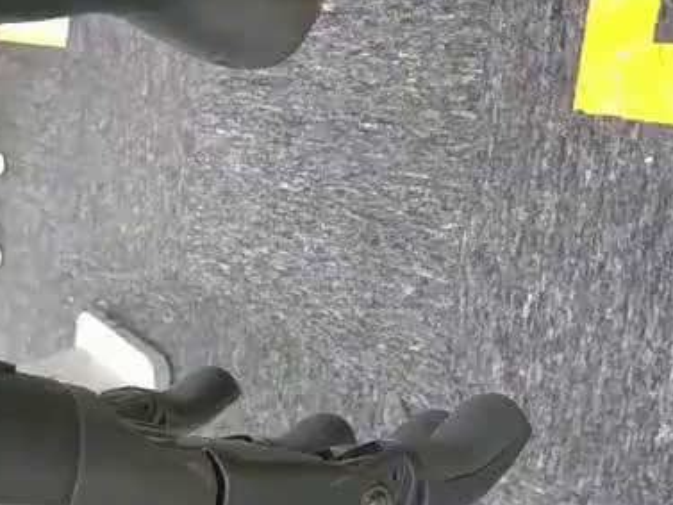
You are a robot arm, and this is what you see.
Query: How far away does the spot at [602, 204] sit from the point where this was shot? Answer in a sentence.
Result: The camera sees the spot at [602, 204] at a depth of 63.8 centimeters.
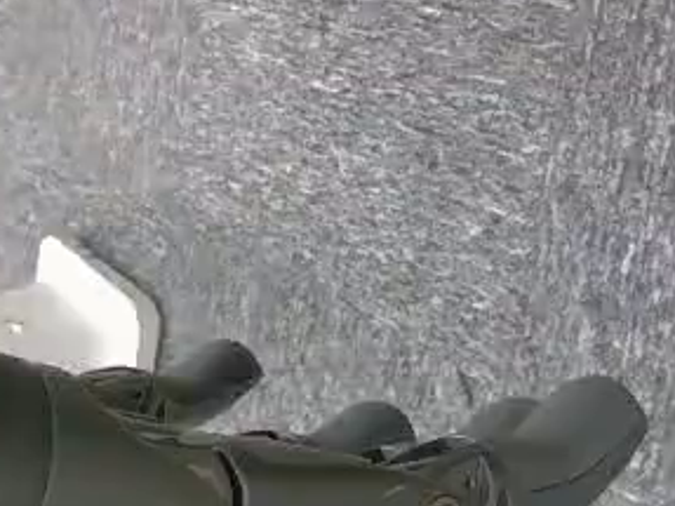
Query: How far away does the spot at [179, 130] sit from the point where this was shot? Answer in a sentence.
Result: The camera sees the spot at [179, 130] at a depth of 109.0 centimeters.
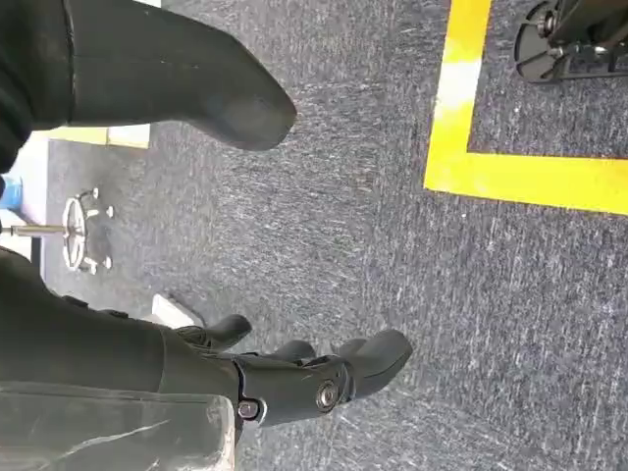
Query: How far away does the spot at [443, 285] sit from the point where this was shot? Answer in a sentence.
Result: The camera sees the spot at [443, 285] at a depth of 65.2 centimeters.
